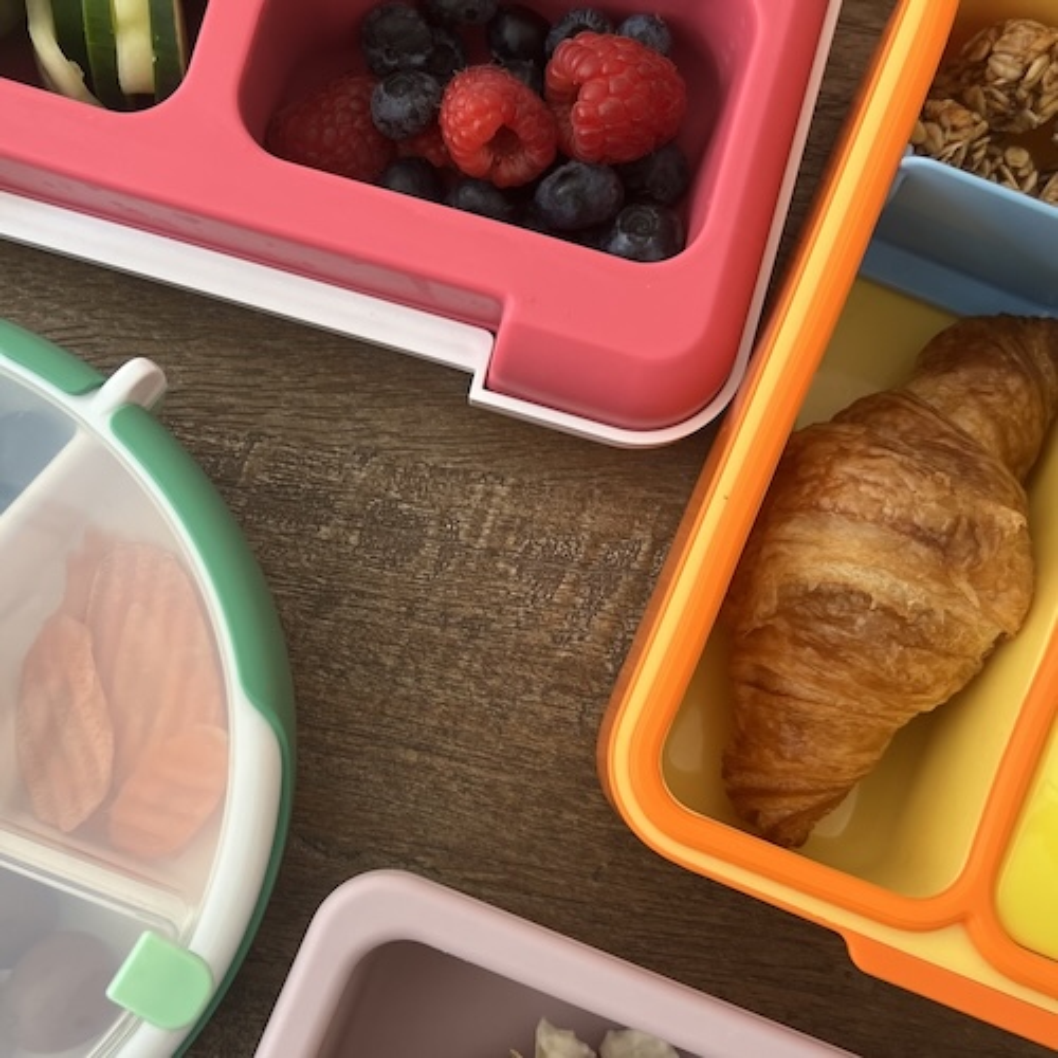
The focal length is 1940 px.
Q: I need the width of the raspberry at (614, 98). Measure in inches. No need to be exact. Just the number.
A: 1
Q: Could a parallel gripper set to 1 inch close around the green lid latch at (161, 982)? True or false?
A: true
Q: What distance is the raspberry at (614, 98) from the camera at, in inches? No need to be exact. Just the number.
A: 13
